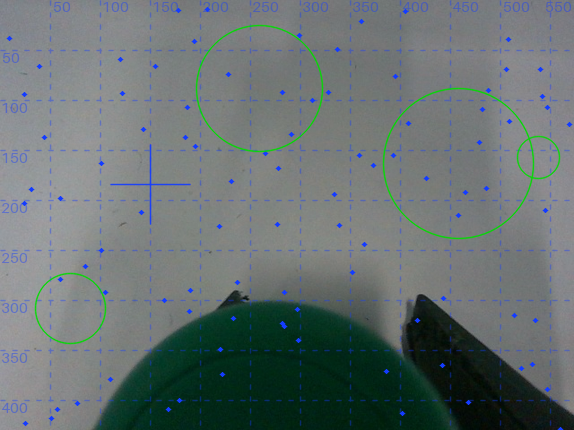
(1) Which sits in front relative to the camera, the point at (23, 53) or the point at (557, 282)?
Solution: point at (557, 282)
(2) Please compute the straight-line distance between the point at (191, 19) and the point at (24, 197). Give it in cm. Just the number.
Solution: 9.2
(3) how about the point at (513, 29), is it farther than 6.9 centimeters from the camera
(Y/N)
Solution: Y
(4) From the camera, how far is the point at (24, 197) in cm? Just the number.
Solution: 12.6
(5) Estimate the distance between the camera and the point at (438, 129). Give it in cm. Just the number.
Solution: 12.6
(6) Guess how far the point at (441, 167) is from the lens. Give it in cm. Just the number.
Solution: 12.2
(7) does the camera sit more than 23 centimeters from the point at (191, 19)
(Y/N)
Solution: N
